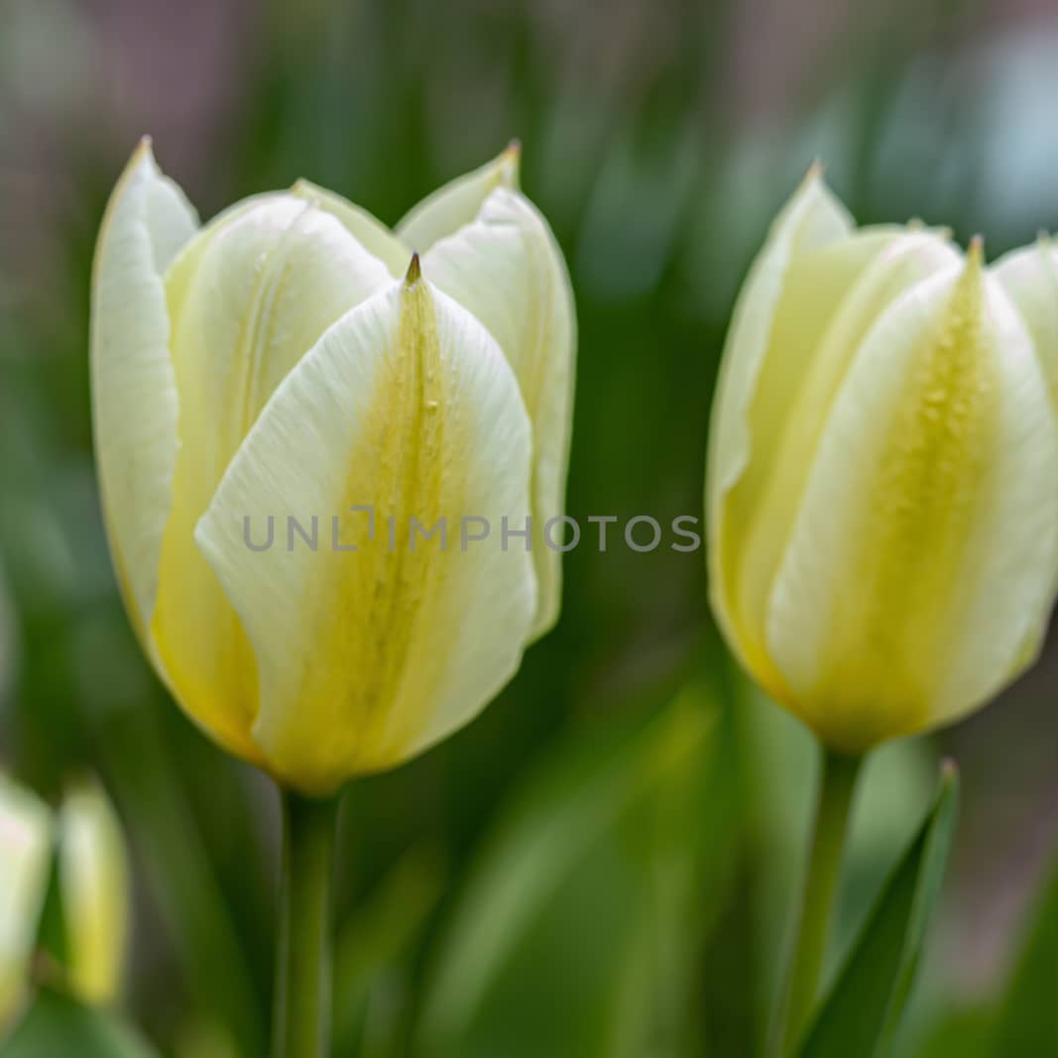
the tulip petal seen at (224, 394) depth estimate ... 24.0 centimetres
